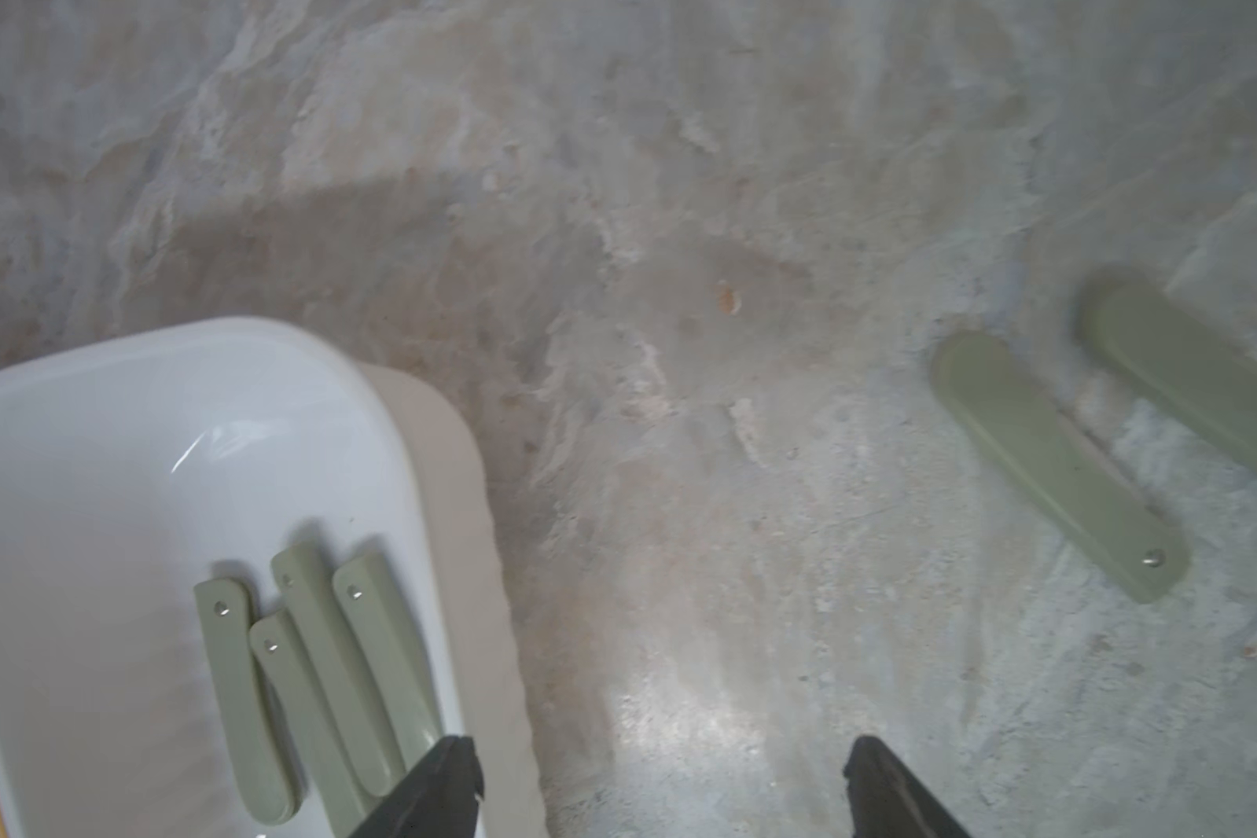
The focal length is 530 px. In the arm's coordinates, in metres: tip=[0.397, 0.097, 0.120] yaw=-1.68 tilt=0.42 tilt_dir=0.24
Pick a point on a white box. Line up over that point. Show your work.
White box: at (127, 414)
Going straight down, the gripper lands at: (702, 578)
Error right in the image ≈ -0.201 m
Error up in the image ≈ 0.055 m
Image right, in the arm's axes = (cos(yaw), sin(yaw)) = (cos(-1.68), sin(-1.68)) = (-0.109, -0.994)
Image up, in the arm's axes = (-sin(yaw), cos(yaw)) = (0.994, -0.109)
Move = error right × image right + error up × image up = -0.201 × (-0.109, -0.994) + 0.055 × (0.994, -0.109) = (0.077, 0.194) m
Target = tip + move = (0.397, 0.097) + (0.077, 0.194) = (0.474, 0.291) m
Distance to move = √(0.077² + 0.194²) = 0.209 m
Lined up already (within 0.02 m)? 0.209 ≥ 0.02, so no
